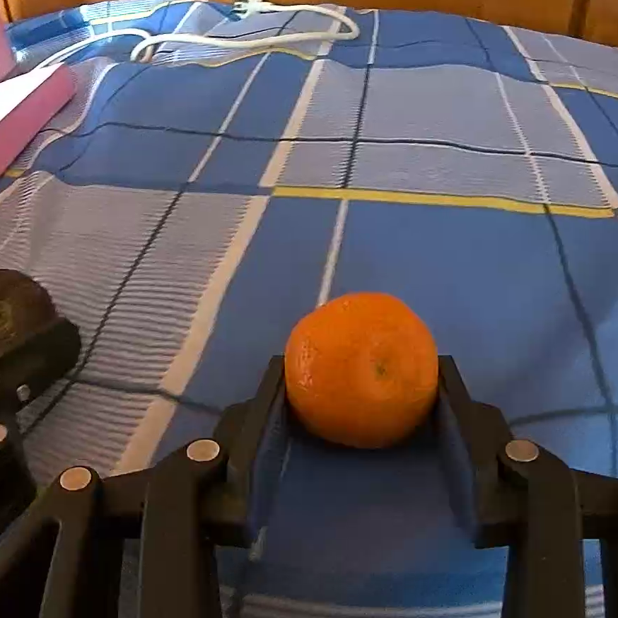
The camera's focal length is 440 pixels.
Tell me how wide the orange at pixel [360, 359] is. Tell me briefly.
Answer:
About 3.7 cm, judging by the image.
